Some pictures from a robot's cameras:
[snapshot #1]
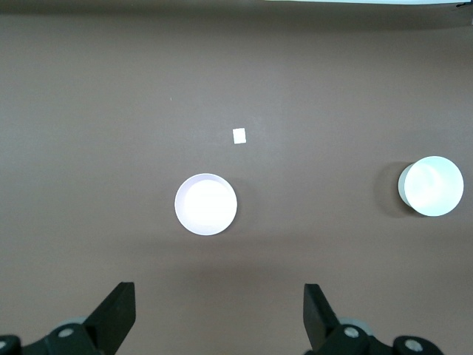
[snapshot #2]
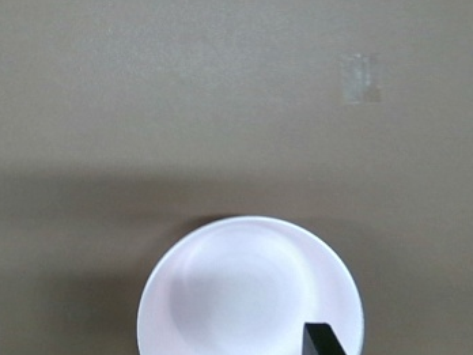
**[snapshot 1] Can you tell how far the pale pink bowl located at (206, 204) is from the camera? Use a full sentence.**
Relative to the camera, the pale pink bowl located at (206, 204) sits at a depth of 59.2 centimeters.

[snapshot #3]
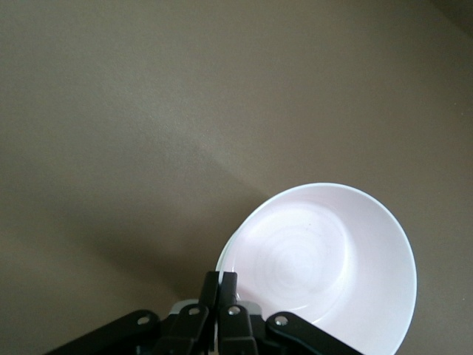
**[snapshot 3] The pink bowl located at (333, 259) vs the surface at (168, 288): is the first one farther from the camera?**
nope

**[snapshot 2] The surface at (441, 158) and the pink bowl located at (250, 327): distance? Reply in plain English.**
Straight-line distance, the surface at (441, 158) to the pink bowl located at (250, 327): 15.4 centimeters.

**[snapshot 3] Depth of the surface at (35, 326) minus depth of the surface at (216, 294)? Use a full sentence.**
The front-to-back separation from the surface at (216, 294) back to the surface at (35, 326) is 9.1 centimeters.

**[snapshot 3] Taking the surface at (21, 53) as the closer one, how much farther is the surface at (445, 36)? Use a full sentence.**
Subtracting the depth of the surface at (21, 53) from that of the surface at (445, 36) gives 7.4 centimeters.

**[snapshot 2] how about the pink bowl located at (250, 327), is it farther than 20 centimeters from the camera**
yep

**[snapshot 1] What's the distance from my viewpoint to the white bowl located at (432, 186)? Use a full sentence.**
Measured from the camera, the white bowl located at (432, 186) is 58.2 centimeters away.

